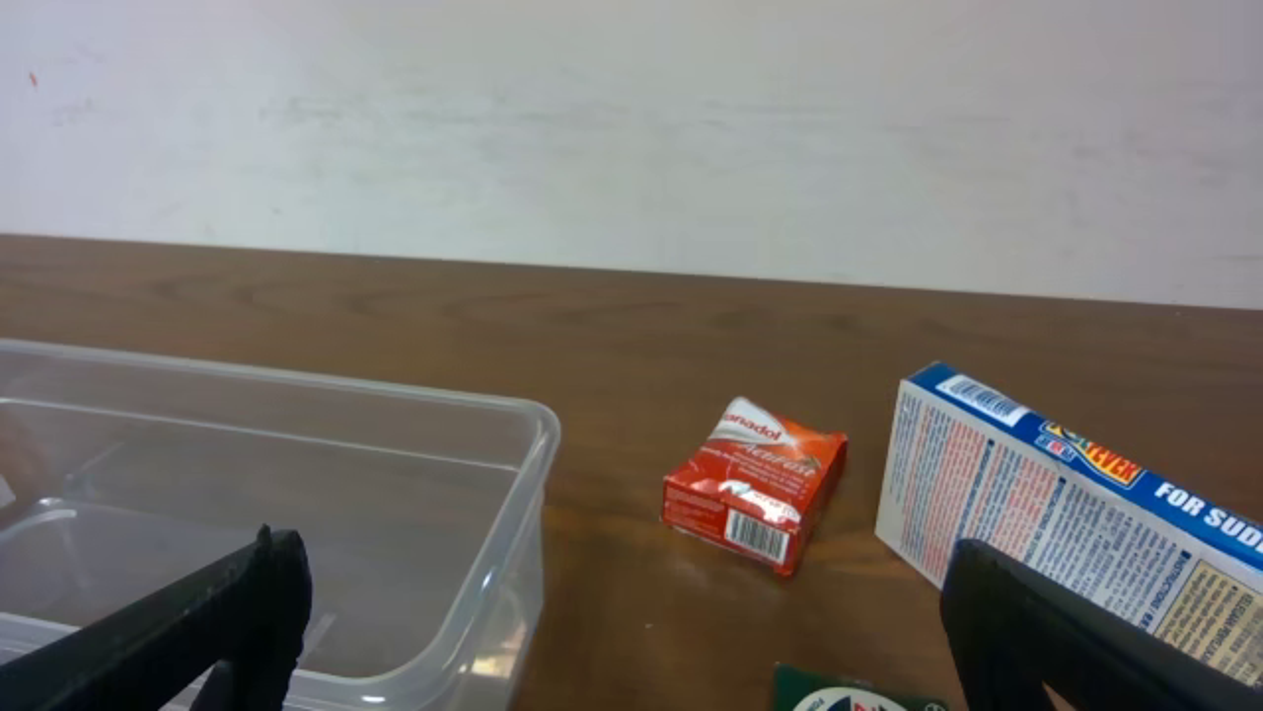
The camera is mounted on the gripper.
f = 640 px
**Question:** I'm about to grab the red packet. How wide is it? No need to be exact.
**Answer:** around 7 cm

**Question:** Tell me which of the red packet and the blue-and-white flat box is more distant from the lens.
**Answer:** the red packet

